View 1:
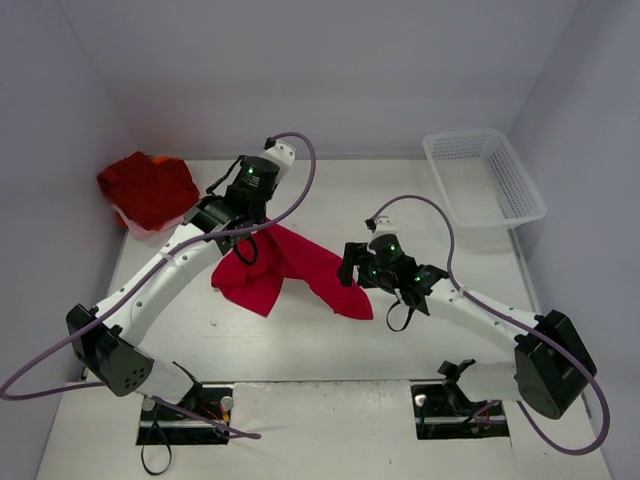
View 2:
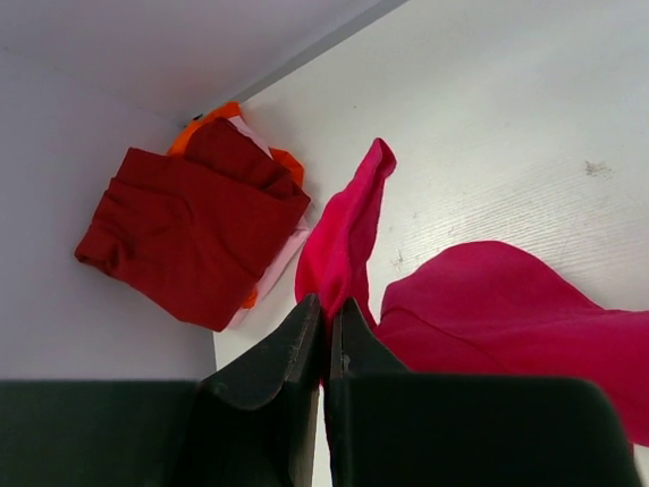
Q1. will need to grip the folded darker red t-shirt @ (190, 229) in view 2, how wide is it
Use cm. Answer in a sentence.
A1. The breadth of the folded darker red t-shirt @ (190, 229) in view 2 is about 22.6 centimetres.

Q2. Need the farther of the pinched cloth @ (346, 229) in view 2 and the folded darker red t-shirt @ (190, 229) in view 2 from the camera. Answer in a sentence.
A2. When the pinched cloth @ (346, 229) in view 2 and the folded darker red t-shirt @ (190, 229) in view 2 are compared by camera distance, the farther is the folded darker red t-shirt.

